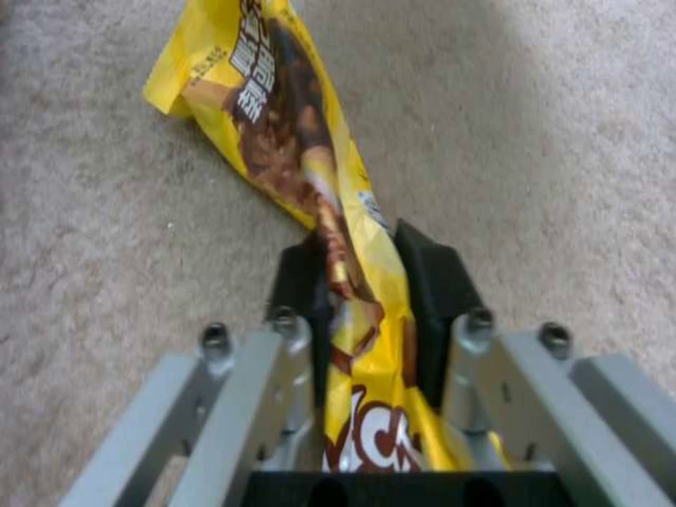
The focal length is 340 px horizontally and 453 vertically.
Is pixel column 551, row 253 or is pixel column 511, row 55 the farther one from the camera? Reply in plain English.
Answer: Pixel column 511, row 55 is the farther one.
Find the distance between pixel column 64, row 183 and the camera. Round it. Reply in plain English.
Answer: Roughly 13 centimeters from the viewpoint.
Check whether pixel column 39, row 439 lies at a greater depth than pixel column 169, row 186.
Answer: no
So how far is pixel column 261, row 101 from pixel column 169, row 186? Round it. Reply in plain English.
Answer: 5 centimeters or so.
